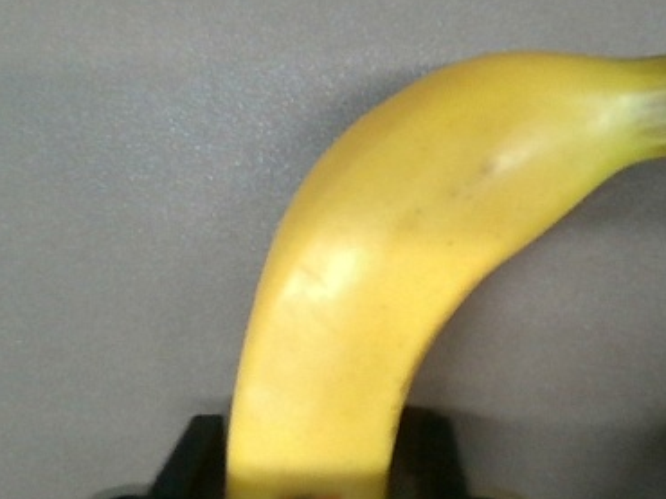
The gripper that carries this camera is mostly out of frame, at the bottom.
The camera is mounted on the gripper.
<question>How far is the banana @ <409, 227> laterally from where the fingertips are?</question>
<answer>1.8 cm right</answer>
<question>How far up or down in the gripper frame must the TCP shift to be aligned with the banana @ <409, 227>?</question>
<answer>6.4 cm up</answer>
